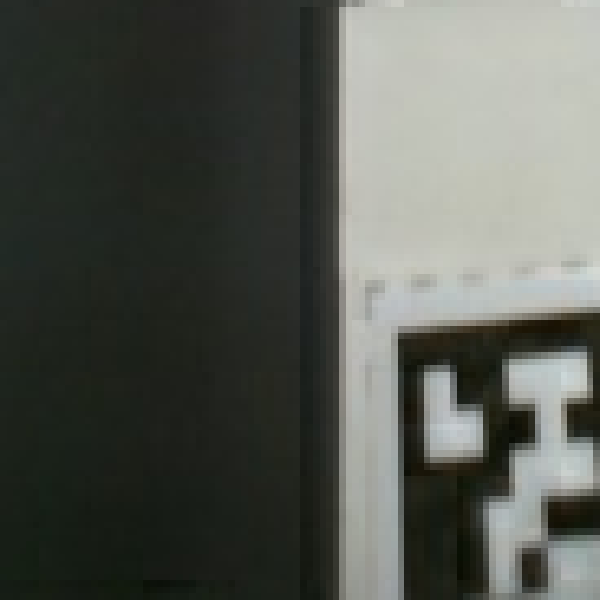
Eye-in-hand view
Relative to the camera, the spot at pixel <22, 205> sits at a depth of 222 millimetres.
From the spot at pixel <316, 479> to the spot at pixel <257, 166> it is 39 millimetres.
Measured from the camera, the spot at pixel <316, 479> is 218 millimetres away.
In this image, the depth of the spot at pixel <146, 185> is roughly 218 millimetres.
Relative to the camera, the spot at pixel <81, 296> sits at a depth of 220 millimetres.
